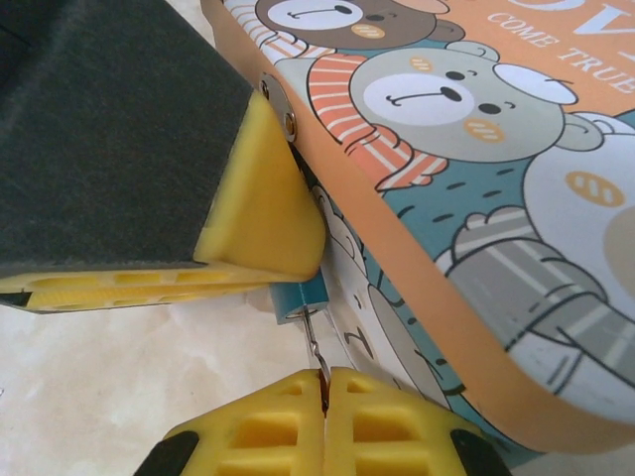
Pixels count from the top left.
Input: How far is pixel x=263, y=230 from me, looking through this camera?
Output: Around 7.3cm.
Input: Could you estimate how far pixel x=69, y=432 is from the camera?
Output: 14.7cm, roughly.
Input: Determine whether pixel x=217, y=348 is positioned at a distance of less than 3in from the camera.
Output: no
